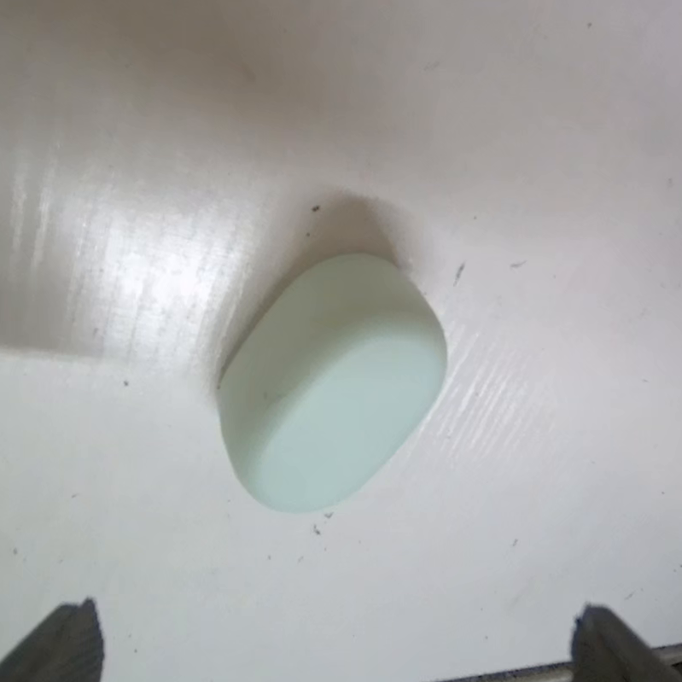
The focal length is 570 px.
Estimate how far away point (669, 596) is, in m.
0.309
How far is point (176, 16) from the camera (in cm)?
10.0
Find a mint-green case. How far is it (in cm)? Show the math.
Location: (335, 385)
Opposite edges: (238, 479), (416, 286)
Size in pixels = sqrt((416 - 238)^2 + (479 - 286)^2) = 263 px
Actual size ≈ 5.6 cm
Depth = focal length * actual size / size in pixels = 570 * 5.6 / 263 = 12.1 cm
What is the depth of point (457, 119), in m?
0.127
